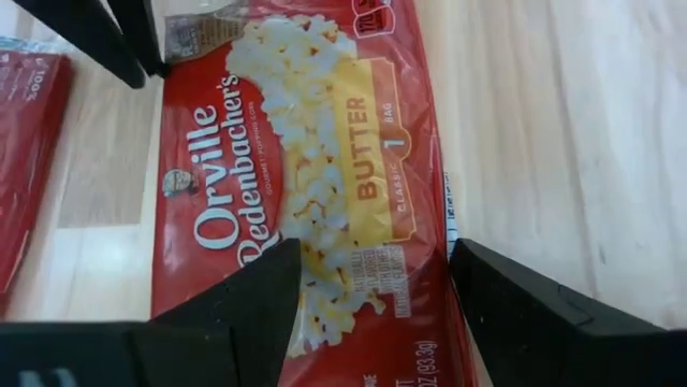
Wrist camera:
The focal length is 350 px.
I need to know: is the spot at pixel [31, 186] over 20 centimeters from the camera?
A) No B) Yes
A
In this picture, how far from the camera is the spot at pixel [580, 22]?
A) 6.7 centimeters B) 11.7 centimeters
B
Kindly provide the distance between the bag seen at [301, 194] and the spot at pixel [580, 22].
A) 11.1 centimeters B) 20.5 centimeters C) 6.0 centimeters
A
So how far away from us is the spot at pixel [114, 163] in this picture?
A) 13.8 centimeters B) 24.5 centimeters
A
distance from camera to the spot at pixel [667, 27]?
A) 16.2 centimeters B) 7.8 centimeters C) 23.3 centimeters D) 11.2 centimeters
D
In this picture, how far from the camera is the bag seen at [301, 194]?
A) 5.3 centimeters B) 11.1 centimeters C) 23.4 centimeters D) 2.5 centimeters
B
